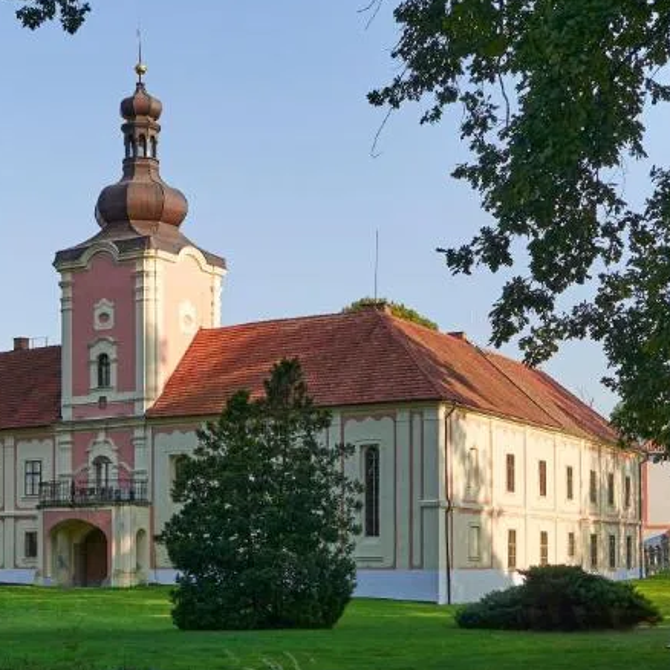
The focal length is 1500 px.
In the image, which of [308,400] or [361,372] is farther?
[361,372]

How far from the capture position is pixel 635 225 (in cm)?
1899

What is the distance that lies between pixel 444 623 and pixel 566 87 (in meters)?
19.7

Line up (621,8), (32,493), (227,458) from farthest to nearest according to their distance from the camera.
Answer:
(32,493)
(227,458)
(621,8)

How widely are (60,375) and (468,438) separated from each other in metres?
17.4

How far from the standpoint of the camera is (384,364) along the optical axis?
4746cm

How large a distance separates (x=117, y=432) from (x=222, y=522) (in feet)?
81.4

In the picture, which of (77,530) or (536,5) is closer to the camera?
(536,5)

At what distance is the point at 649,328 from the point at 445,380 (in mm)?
27970

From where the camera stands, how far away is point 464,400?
4653 cm

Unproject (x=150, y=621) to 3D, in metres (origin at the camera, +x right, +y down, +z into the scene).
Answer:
(-3.80, 5.92, 30.72)

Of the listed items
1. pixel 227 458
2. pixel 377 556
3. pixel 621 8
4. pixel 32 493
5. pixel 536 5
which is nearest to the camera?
pixel 621 8

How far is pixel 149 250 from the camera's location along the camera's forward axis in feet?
169

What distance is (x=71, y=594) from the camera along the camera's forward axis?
145 ft

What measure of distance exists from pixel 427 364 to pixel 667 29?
105 ft

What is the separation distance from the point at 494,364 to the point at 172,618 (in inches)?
1154

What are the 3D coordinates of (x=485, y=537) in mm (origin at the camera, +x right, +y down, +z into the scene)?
(4854, 6531, 48170)

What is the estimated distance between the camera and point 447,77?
57.7ft

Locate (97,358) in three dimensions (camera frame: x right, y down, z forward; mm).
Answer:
(-8439, 841, 52972)

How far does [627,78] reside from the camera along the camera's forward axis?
15.4 meters

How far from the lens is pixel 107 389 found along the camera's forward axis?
5252 centimetres

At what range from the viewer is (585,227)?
18.4 metres

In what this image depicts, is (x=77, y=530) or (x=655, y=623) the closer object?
(x=655, y=623)
